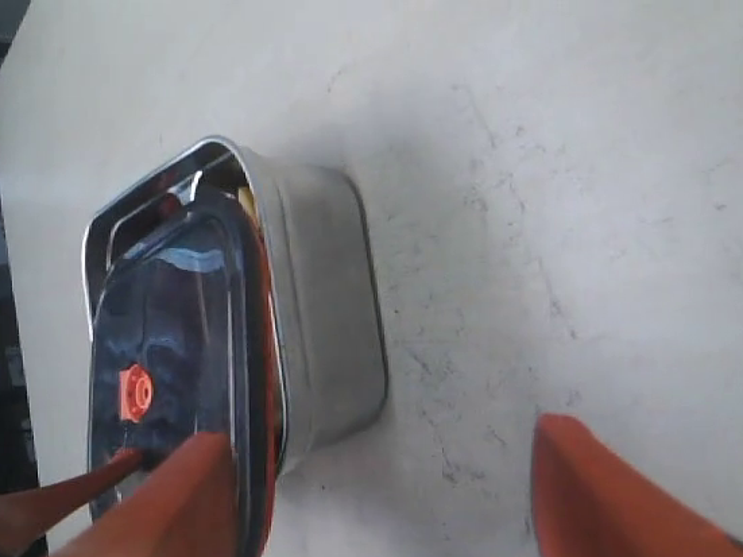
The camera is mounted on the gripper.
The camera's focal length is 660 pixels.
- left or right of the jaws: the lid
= left
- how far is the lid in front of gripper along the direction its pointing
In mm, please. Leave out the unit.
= 146
